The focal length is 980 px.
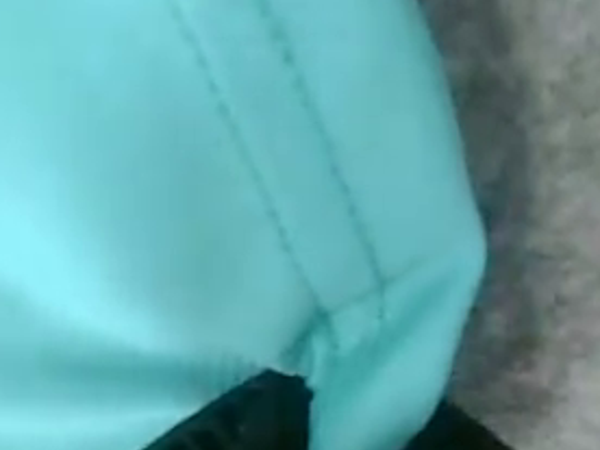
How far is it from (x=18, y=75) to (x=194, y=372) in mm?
41

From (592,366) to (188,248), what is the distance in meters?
0.050

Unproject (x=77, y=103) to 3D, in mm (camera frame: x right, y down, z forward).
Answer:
(-24, -13, 109)

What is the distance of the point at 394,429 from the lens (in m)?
0.112

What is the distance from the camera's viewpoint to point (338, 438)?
0.371 ft

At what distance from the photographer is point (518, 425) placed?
4.80 inches

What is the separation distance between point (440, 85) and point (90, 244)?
4.5cm

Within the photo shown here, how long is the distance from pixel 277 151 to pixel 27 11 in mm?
29

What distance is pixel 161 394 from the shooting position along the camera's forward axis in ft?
0.410

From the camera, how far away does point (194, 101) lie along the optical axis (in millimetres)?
107

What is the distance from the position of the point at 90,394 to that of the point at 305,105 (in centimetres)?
4.8

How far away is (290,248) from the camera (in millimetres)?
114

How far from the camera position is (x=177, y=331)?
0.120 meters

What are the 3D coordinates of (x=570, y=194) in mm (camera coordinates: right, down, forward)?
(29, -3, 105)

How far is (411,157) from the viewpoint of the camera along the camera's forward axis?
10.4 centimetres

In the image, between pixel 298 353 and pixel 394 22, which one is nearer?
pixel 394 22

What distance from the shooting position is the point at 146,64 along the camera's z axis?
106 mm

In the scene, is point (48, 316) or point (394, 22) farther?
point (48, 316)

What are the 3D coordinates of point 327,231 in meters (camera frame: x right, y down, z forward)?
(0.003, 0.001, 0.112)

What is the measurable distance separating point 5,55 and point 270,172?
0.030m

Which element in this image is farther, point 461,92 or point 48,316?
point 48,316
